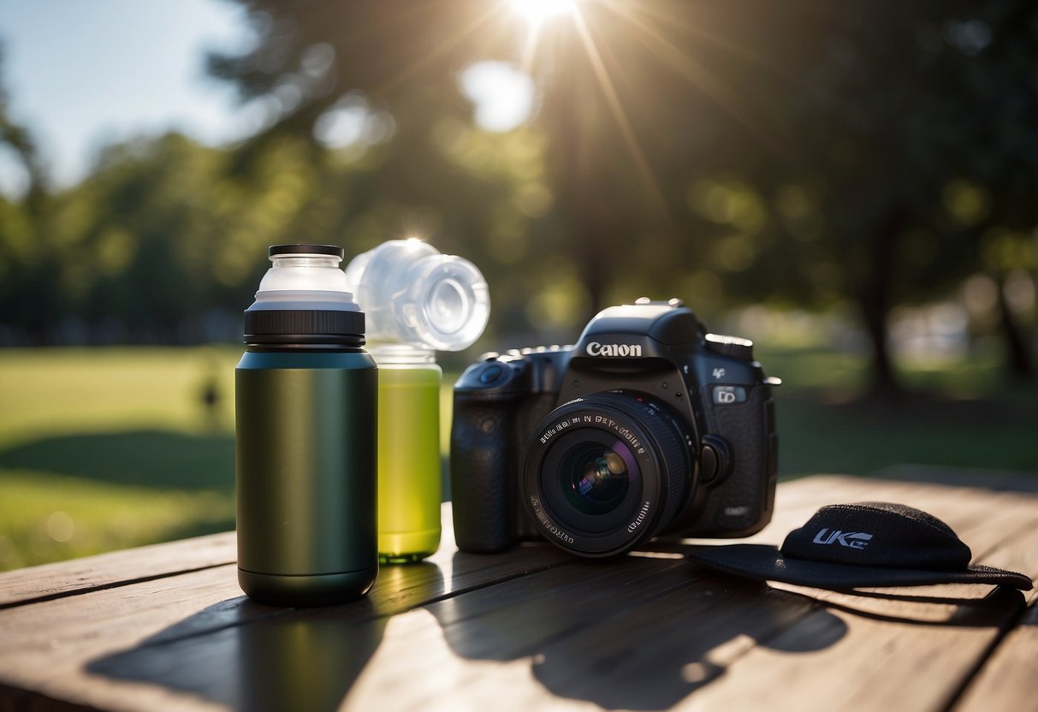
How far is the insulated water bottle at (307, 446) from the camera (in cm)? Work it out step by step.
Edges: (307, 244), (305, 605)
Real size ≈ 16.9 cm
Size in pixels = √((307 − 305)² + (605 − 244)²) = 361 px
Focal length ≈ 1250 px
Depth = focal length × real size ÷ size in pixels = 1250 × 16.9 ÷ 361 = 58.5 cm
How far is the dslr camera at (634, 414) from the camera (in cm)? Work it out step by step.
Edges: (451, 432), (777, 434)
Real size ≈ 19.0 cm
Size in pixels = √((777 − 451)² + (434 − 432)²) = 326 px
Depth = focal length × real size ÷ size in pixels = 1250 × 19.0 ÷ 326 = 72.9 cm
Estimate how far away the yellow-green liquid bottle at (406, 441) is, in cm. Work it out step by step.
Edges: (406, 345), (412, 562)
Real size ≈ 11.9 cm
Size in pixels = √((412 − 406)² + (562 − 345)²) = 217 px
Depth = focal length × real size ÷ size in pixels = 1250 × 11.9 ÷ 217 = 68.5 cm
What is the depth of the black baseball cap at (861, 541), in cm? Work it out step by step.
Edges: (690, 554), (1032, 587)
Real size ≈ 17.2 cm
Size in pixels = √((1032 − 690)² + (587 − 554)²) = 344 px
Depth = focal length × real size ÷ size in pixels = 1250 × 17.2 ÷ 344 = 62.5 cm
